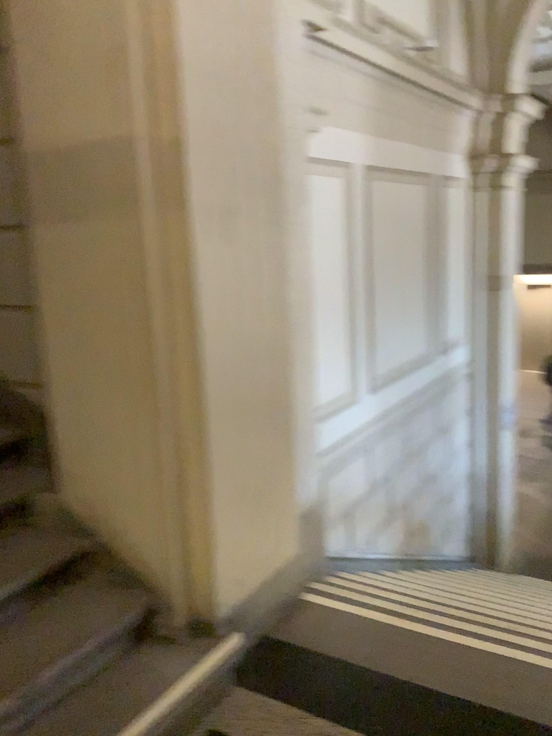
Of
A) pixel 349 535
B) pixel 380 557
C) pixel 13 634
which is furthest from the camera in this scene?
pixel 380 557

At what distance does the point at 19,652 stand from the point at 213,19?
205 cm

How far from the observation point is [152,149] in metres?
2.00

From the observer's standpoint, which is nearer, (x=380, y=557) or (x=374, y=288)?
(x=374, y=288)

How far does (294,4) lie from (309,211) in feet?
2.87

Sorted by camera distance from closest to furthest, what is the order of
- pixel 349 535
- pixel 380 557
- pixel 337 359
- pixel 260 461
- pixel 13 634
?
pixel 13 634
pixel 260 461
pixel 337 359
pixel 349 535
pixel 380 557

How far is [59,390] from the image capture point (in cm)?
238

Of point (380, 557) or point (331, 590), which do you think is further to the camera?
point (380, 557)

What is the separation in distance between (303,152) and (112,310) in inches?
51.6

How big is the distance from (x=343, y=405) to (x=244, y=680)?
6.49 ft

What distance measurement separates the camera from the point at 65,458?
2452 millimetres

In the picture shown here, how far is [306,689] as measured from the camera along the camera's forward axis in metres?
2.20

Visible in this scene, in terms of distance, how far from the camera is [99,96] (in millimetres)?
2018

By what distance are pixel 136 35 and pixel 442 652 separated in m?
2.24

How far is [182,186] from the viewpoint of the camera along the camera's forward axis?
2047mm

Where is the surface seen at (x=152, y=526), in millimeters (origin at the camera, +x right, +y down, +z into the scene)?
(-419, 536, 2254)

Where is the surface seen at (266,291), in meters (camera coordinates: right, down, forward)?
(-0.04, -0.28, 2.42)

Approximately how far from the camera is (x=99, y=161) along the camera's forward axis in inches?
81.6

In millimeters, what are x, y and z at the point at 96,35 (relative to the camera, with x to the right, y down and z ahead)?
(-539, -999, 1976)

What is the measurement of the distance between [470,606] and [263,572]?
1.20 metres

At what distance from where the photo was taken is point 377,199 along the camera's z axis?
4246mm

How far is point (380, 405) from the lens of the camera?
4.49 metres

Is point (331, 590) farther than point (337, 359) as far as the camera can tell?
No
